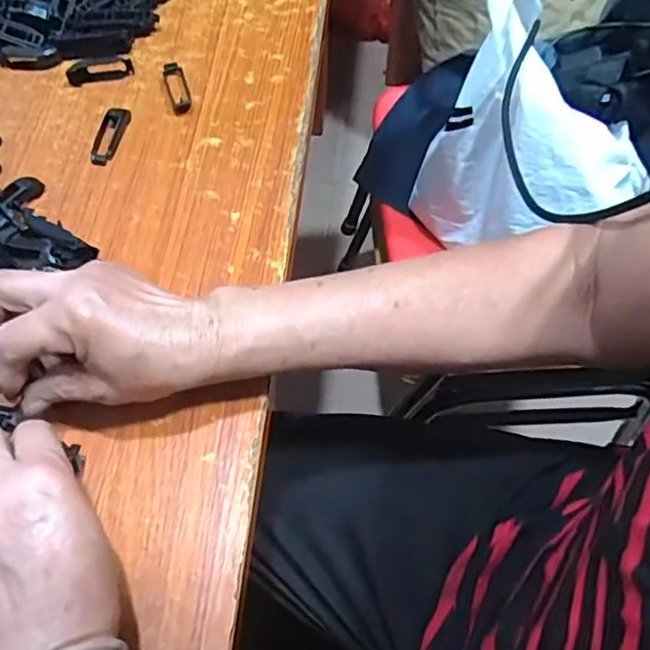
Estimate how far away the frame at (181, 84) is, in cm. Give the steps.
Edge pixels: (168, 62), (185, 113)
True size ≈ 4.5 cm
Size in pixels = √((185 − 168)² + (113 − 62)²) = 54 px
Focal length ≈ 630 px
Depth = focal length × true size ÷ size in pixels = 630 × 4.5 ÷ 54 = 52.5 cm
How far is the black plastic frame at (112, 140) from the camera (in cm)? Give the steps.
Edge pixels: (122, 108), (96, 165)
True size ≈ 5.1 cm
Size in pixels = √((122 − 96)² + (165 − 108)²) = 63 px
Depth = focal length × true size ÷ size in pixels = 630 × 5.1 ÷ 63 = 51.0 cm
